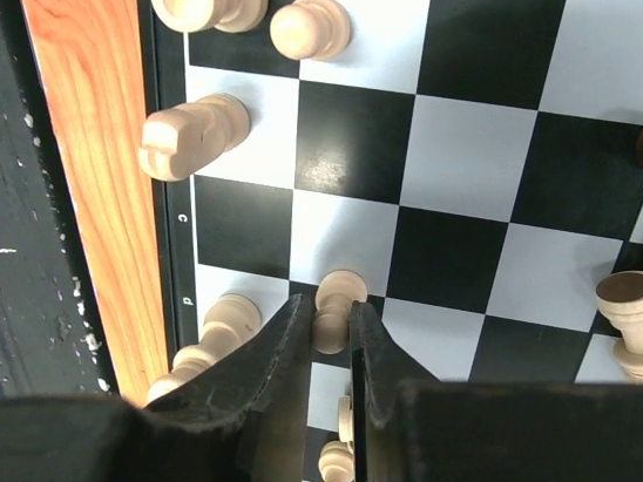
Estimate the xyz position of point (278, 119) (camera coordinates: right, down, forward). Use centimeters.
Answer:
(-1.2, -3.4, 14.3)

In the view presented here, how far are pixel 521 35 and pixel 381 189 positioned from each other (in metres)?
0.053

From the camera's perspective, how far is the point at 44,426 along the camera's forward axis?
0.033 m

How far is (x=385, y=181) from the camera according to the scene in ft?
0.471

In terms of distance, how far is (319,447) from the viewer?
0.639 ft

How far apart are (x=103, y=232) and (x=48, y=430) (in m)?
0.175

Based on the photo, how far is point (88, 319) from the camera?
0.219m

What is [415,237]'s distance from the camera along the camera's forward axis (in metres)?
0.149

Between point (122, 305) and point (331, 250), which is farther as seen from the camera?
point (122, 305)

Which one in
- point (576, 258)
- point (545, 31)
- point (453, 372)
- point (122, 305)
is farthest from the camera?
point (122, 305)

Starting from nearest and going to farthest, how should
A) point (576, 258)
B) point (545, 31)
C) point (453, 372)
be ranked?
1. point (545, 31)
2. point (576, 258)
3. point (453, 372)

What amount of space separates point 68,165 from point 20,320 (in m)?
0.085

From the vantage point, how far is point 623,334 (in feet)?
0.451

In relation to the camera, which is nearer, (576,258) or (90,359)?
(576,258)

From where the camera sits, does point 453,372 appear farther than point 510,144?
Yes

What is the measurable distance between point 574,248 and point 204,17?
0.112 metres

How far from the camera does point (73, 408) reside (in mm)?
34

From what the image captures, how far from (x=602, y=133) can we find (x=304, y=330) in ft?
0.297

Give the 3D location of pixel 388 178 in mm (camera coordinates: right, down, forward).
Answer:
(19, -18, 143)

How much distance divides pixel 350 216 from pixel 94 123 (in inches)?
3.75

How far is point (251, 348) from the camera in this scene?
0.101 m

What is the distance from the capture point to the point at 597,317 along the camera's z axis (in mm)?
146

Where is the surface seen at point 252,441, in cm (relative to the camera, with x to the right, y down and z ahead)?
(-0.8, 2.5, 6.3)
